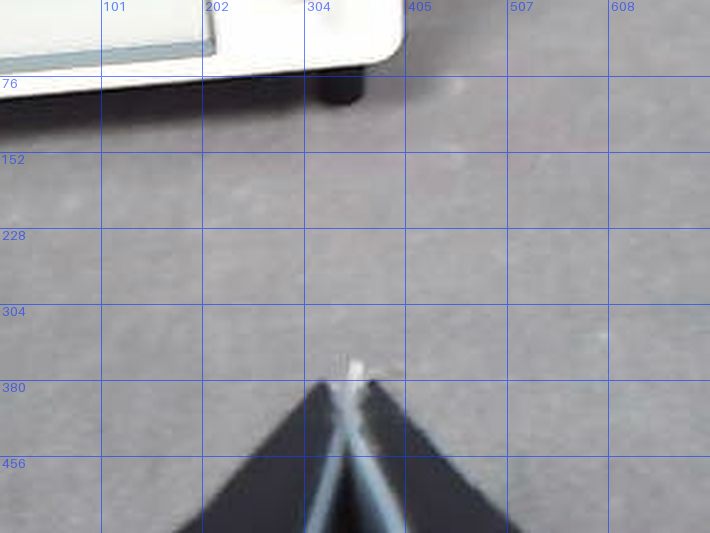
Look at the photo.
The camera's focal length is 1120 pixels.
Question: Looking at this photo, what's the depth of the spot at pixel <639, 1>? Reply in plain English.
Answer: Roughly 0.486 m.

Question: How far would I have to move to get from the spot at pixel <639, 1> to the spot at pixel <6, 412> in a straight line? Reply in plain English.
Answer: ~0.325 m

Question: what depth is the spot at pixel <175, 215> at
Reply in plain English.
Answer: 0.367 m or so.

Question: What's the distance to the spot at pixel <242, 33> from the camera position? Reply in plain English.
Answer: 0.378 m or so.

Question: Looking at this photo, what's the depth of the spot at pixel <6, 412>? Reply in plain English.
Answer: That's 0.298 m.

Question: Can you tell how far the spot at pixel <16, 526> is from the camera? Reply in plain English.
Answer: Maybe 0.269 m.

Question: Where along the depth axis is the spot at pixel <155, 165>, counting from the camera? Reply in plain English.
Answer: It's 0.391 m away.

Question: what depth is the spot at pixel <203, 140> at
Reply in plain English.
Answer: Close to 0.404 m.

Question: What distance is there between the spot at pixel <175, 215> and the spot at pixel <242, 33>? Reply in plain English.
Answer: About 0.067 m.

